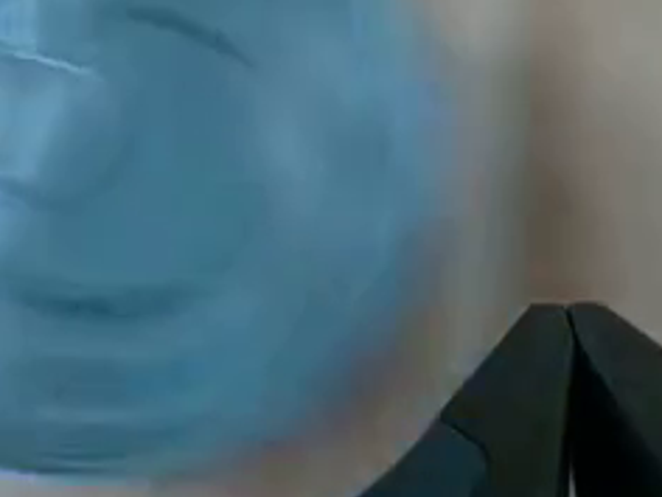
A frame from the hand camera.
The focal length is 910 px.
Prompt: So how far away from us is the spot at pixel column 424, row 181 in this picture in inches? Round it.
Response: Maybe 6 in.

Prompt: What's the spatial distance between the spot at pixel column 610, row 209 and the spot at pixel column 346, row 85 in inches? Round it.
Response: Around 2 in, point to point.

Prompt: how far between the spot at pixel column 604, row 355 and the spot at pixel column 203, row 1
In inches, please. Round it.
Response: I'd say 3 in.

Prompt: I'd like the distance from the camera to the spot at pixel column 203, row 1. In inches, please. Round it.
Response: Around 6 in.

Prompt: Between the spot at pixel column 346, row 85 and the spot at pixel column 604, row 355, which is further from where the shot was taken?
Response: That would be the spot at pixel column 346, row 85.

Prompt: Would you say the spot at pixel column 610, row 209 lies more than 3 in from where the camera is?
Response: Yes

